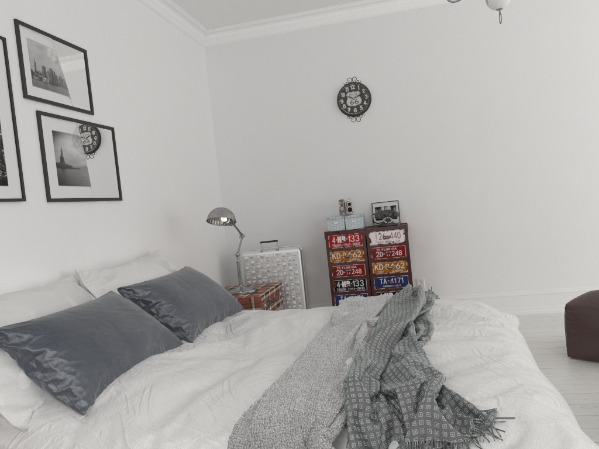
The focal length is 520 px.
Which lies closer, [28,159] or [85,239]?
[28,159]

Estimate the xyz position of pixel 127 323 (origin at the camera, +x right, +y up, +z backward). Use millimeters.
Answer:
(-762, -438, -2303)

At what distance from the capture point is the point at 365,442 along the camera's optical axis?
150 centimetres

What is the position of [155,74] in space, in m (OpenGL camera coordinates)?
(-1.15, 1.19, -4.12)

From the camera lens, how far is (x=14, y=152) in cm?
255

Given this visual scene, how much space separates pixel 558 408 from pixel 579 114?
12.1ft

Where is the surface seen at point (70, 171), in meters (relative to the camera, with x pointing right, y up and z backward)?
(-1.31, 0.31, -2.96)

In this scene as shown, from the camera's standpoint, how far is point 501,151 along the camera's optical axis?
15.4 feet

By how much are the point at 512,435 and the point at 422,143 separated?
12.0ft

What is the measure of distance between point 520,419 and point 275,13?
4.32 meters

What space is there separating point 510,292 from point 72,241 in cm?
373

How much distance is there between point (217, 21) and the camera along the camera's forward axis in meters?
4.93

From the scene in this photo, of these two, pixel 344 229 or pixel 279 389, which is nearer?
pixel 279 389

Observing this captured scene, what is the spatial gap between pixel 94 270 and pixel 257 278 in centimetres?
217

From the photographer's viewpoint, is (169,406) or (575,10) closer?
(169,406)

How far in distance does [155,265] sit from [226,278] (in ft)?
6.47

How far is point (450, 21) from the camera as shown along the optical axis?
186 inches

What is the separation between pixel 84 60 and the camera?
10.5ft

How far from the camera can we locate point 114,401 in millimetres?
1887

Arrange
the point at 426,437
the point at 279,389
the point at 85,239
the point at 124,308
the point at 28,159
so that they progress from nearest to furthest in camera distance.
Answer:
the point at 426,437 < the point at 279,389 < the point at 124,308 < the point at 28,159 < the point at 85,239

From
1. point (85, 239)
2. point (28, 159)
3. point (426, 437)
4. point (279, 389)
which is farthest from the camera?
point (85, 239)

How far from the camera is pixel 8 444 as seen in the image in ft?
5.77

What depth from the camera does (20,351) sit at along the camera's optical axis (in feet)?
6.19
